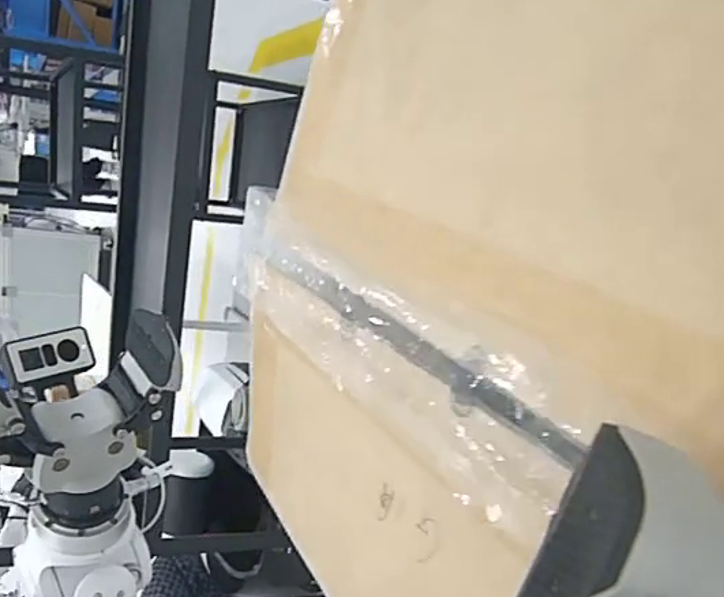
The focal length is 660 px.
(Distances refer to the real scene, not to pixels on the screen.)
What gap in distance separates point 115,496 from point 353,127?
0.321 metres

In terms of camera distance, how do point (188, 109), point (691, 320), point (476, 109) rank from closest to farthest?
point (691, 320) < point (476, 109) < point (188, 109)

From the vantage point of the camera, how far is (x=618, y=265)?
15.2 cm

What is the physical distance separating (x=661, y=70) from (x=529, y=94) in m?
0.038

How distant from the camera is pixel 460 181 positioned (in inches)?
7.98

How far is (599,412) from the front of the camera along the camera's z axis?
0.486ft

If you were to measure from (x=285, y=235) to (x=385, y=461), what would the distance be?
0.375 feet

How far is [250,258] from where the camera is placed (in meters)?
0.316

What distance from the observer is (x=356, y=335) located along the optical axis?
0.778 ft

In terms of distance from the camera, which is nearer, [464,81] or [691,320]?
[691,320]

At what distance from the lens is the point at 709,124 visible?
0.456 ft

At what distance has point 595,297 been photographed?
6.11 inches

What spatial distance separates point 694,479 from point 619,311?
0.063 meters

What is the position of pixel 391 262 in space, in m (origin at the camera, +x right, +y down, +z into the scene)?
(0.008, -0.009, 0.226)

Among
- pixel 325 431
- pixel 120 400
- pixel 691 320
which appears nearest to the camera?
pixel 691 320

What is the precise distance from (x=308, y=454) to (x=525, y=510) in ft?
0.429

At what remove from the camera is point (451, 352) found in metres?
0.193

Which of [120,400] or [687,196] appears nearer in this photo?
[687,196]

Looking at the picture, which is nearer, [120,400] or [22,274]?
[120,400]

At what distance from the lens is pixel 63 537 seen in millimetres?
432

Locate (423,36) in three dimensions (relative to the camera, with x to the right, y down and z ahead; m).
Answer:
(0.018, -0.083, 0.230)

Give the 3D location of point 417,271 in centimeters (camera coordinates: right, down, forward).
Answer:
(1.5, -0.6, 21.3)

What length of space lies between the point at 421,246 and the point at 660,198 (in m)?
0.080
